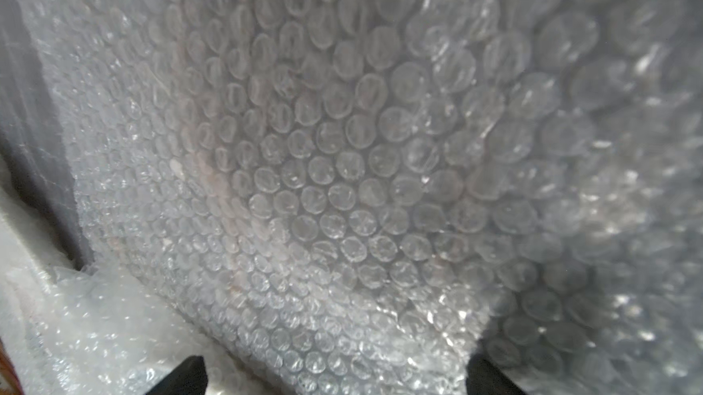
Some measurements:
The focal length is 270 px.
if the hand moves 3.6 cm straight ahead, does it still fall short of the bubble wrap sheet at (399, 172)
(a) Yes
(b) No
(b)
On which side, left or right, of the fingers is the bubble wrap sheet at (399, 172)?
(a) left
(b) right
(b)
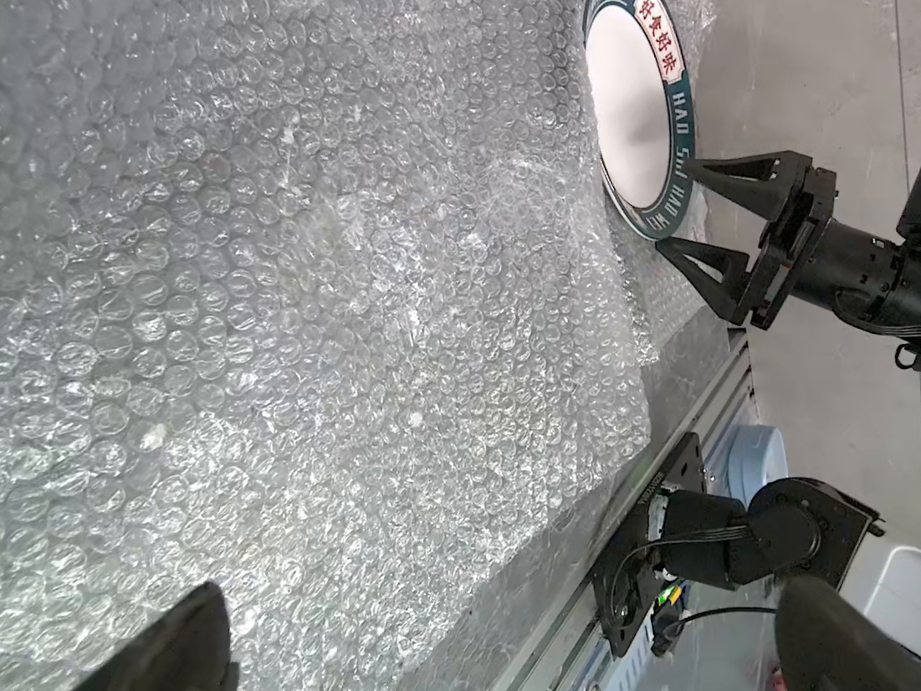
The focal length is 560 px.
if the hand moves 7 cm straight ahead, does it still fall short of the bubble wrap sheet at (168, 299)
(a) Yes
(b) No
(a)
On which side, left or right, of the fingers is the bubble wrap sheet at (168, 299)?
(a) left
(b) right
(a)
